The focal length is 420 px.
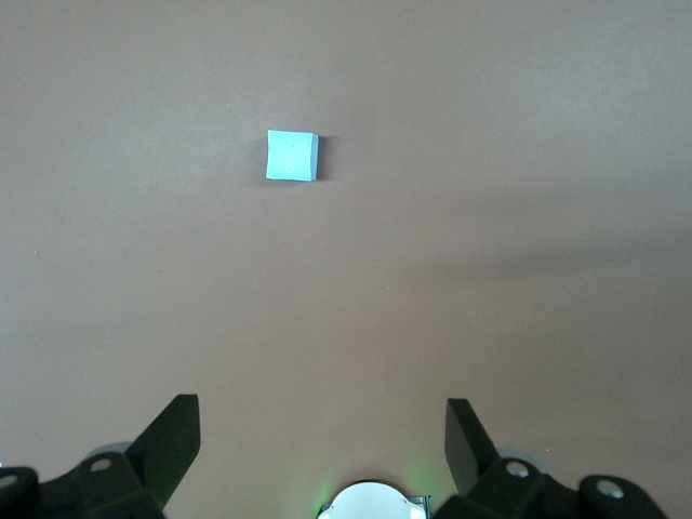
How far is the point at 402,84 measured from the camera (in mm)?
567

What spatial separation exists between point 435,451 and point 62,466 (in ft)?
2.132

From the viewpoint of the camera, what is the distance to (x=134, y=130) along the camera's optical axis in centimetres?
59.4

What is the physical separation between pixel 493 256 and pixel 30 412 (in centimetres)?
80.4

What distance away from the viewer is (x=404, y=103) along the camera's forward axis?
22.54 inches

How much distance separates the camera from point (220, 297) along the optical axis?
0.647m

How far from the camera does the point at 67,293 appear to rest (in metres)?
0.655

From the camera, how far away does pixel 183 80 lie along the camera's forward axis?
57.6 cm

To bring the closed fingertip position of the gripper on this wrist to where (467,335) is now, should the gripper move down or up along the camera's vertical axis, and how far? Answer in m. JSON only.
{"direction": "down", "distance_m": 0.048}

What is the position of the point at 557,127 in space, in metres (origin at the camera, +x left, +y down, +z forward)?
(-0.286, -0.188, 0.572)

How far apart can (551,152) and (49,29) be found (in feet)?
2.332

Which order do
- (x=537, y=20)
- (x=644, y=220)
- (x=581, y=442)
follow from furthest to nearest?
1. (x=581, y=442)
2. (x=644, y=220)
3. (x=537, y=20)

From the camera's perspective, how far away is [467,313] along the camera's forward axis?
637 millimetres

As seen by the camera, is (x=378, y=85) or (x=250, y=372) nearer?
(x=378, y=85)

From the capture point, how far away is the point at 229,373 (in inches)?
26.62

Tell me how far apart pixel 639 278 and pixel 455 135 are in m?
0.347

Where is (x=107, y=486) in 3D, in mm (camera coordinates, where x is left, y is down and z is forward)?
(56, 51, 96)

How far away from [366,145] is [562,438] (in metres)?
0.564

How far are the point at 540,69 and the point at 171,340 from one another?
0.670 m

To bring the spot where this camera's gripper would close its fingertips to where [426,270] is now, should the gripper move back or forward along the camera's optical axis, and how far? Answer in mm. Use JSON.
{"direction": "forward", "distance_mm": 461}

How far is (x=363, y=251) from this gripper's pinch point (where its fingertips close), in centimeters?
46.6

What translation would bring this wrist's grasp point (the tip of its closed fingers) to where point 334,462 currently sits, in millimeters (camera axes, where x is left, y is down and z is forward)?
(15, 273, 542)

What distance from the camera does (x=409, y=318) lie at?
64.3 cm

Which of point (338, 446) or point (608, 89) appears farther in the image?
point (338, 446)

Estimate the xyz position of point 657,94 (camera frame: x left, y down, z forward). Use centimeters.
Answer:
(-41.4, -22.7, 55.7)

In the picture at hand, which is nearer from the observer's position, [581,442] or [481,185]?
[481,185]

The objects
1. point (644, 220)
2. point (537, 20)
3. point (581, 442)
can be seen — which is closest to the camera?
point (537, 20)
